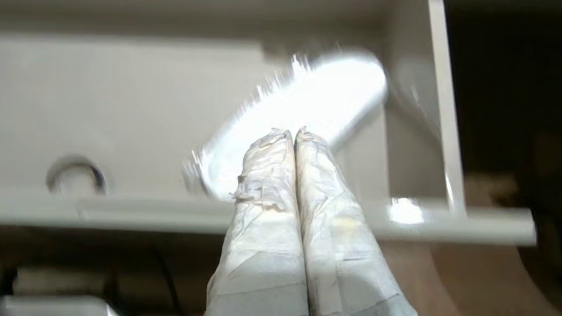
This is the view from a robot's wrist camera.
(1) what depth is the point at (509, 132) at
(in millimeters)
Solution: Approximately 996 mm
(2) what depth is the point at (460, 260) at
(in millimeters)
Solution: Approximately 901 mm
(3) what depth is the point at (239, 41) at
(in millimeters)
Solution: Approximately 558 mm
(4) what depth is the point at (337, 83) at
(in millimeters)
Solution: Approximately 511 mm
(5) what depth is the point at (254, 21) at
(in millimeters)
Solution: Approximately 555 mm
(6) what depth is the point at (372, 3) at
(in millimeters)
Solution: Approximately 514 mm
